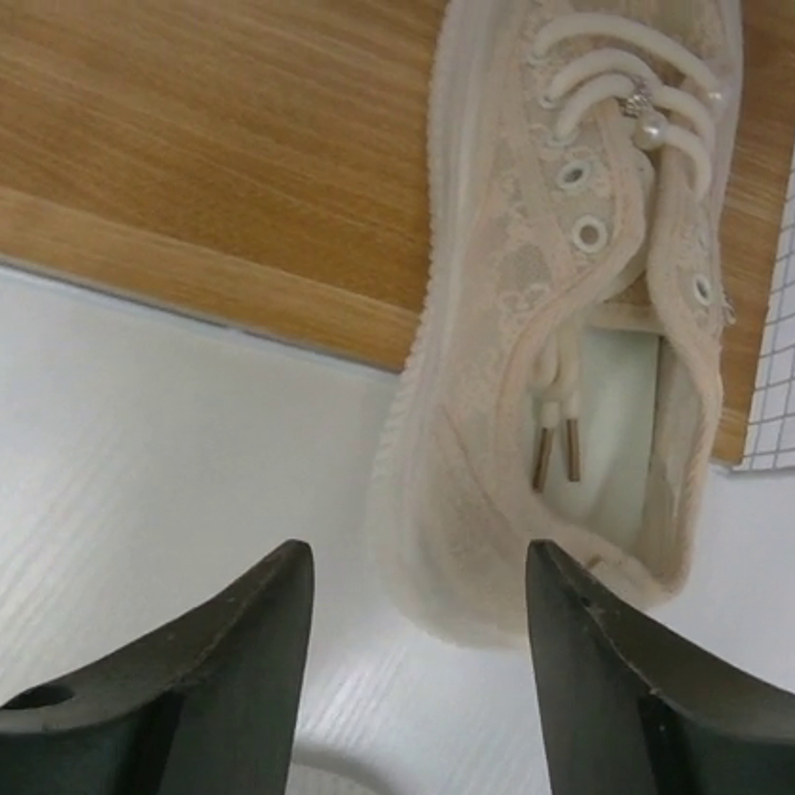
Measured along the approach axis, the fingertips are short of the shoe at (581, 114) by 4.1 in.
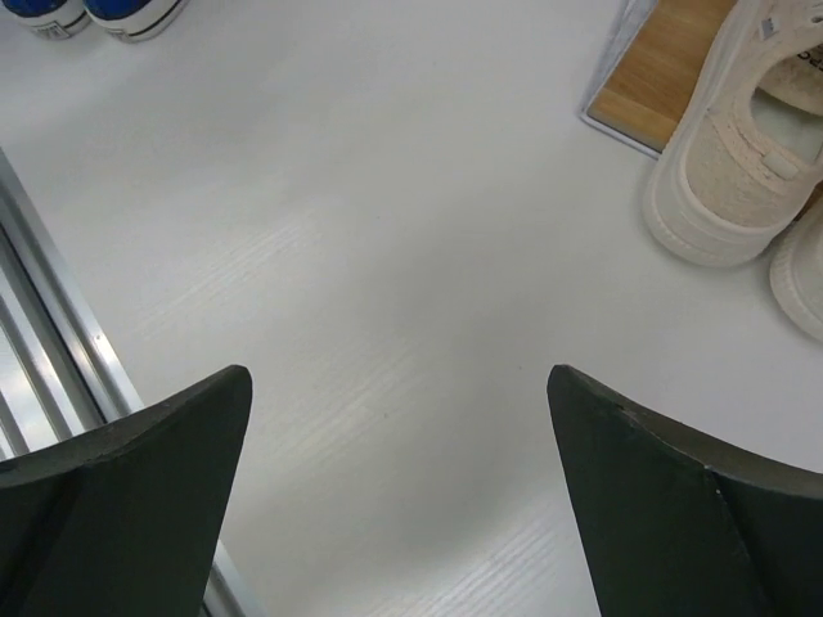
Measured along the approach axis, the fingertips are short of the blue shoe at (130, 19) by 13.6 in.
